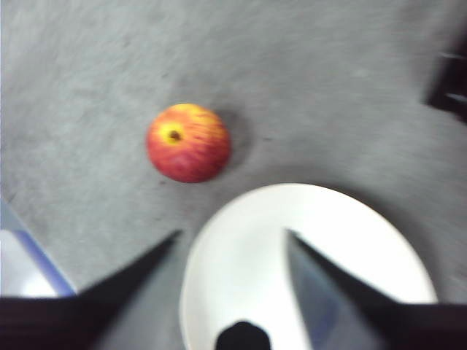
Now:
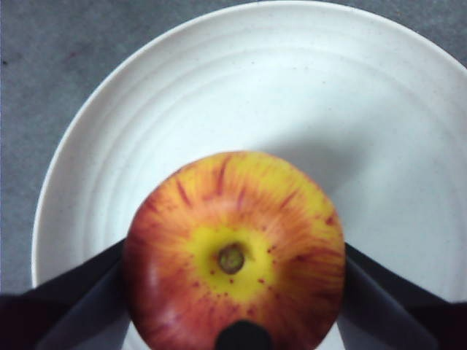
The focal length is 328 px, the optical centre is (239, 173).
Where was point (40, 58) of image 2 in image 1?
[180, 215]
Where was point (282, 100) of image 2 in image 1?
[293, 225]
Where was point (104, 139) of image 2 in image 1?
[210, 252]
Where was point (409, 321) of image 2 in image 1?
on the gripper
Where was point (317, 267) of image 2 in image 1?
moved
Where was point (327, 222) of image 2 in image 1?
moved
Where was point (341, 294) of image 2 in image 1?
on the gripper
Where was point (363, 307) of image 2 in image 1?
on the gripper
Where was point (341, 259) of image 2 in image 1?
on the gripper
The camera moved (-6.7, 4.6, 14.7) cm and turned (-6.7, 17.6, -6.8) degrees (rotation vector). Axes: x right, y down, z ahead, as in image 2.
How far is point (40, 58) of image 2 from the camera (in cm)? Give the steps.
Same point in image 1: (180, 215)
Lens distortion: small
Without the rotation = (180, 215) rotated by (6.7, -17.6, 6.8) degrees = (64, 164)
Shift in y = 164 − 58 = 106 px
Pixels from centre = 164 − 173 = -9 px
Depth = (focal length × move down − pixels from centre × move ahead) ÷ shift = (328 × 4.6 − (-9) × 14.7) ÷ 106 = (1508.8 − (-132.3)) ÷ 106 = 1641.1 ÷ 106 = 15.5 cm
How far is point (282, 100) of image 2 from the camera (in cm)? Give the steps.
Same point in image 1: (293, 225)
Lens distortion: small
Without the rotation = (293, 225) rotated by (6.7, -17.6, 6.8) degrees = (187, 186)
Shift in x = 187 − 282 = -95 px
Pixels from centre = 187 − 239 = -52 px
Depth = (focal length × move right − pixels from centre × move ahead) ÷ shift = (328 × (-6.7) − (-52) × 14.7) ÷ (-95) = (-2197.6 − (-764.4)) ÷ (-95) = -1433.2 ÷ (-95) = 15.1 cm
